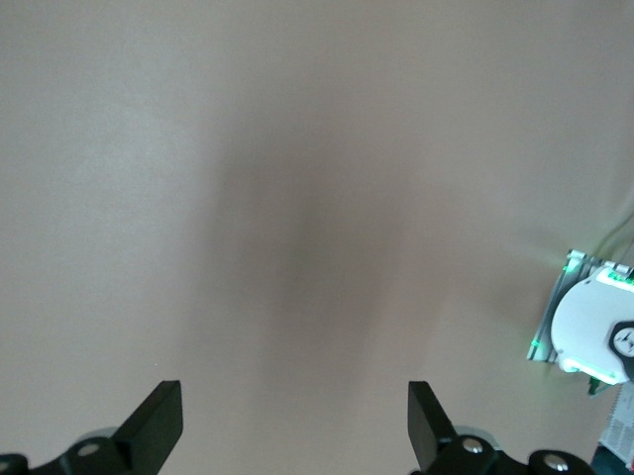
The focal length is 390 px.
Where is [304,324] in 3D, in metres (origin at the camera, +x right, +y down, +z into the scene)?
(-0.020, 0.105, 0.488)

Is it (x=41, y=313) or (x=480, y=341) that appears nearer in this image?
(x=41, y=313)

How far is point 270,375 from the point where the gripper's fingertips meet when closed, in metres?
0.34

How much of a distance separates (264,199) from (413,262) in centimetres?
22.1

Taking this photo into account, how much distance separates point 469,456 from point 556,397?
2.349 ft

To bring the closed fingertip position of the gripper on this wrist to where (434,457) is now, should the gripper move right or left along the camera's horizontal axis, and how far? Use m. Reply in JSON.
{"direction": "right", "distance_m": 0.044}

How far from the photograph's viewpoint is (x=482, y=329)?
584 millimetres

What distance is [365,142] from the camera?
18.41 inches

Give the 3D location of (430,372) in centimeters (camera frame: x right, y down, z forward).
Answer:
(16.4, 19.4, 56.8)

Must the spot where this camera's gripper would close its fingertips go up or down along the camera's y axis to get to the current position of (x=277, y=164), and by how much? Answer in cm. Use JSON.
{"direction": "up", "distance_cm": 15.1}

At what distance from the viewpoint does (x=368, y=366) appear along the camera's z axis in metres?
0.53

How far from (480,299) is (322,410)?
0.28 meters

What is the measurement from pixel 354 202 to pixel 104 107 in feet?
0.94

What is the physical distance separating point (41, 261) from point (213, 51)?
0.909ft

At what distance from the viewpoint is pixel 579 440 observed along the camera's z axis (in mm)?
711

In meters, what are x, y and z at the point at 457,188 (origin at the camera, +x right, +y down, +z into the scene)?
(0.186, -0.073, 0.521)

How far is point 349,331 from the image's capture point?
511 millimetres

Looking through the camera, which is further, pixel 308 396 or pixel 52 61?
pixel 308 396

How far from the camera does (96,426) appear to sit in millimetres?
432

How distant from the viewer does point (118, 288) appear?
41.2cm

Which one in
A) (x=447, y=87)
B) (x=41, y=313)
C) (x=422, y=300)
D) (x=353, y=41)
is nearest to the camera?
(x=41, y=313)

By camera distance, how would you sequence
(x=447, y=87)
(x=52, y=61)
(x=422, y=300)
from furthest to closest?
(x=422, y=300) > (x=447, y=87) > (x=52, y=61)

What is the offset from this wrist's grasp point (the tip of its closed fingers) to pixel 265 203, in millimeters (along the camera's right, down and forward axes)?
(-52, -107, 280)

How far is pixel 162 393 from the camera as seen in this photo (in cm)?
13.7

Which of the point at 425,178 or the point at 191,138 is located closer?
the point at 191,138

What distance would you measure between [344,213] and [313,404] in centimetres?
26.0

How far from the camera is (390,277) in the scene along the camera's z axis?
1.690 ft
